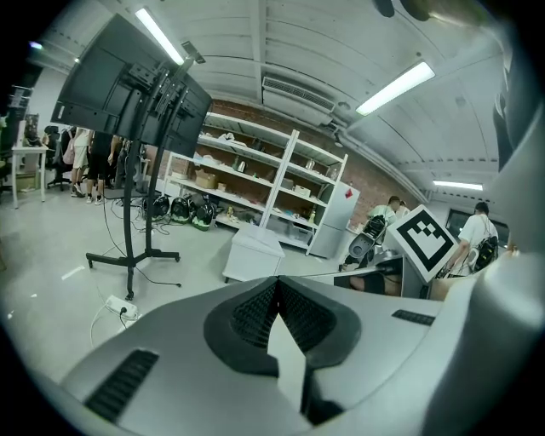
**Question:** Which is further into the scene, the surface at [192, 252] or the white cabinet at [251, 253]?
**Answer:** surface at [192, 252]

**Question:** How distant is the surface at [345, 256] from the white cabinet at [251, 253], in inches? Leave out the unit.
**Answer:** 95.7

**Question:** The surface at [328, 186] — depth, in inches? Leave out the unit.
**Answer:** 98.0

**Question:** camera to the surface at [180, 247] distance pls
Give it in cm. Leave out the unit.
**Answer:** 129.7

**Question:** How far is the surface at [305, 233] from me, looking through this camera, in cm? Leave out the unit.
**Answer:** 236.1

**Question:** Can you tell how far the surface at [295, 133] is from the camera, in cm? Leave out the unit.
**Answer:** 192.2

